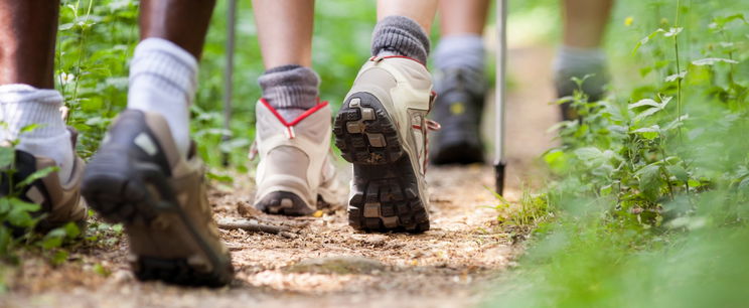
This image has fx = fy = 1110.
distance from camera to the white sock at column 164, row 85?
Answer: 1.28 m
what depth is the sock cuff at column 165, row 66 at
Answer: 1.28 m
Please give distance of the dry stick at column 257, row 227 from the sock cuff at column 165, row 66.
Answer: 0.46 m
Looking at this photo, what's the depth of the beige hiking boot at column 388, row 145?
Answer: 1.57 m
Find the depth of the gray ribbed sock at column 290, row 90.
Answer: 1.87 m
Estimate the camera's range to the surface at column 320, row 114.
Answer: 1.89 m
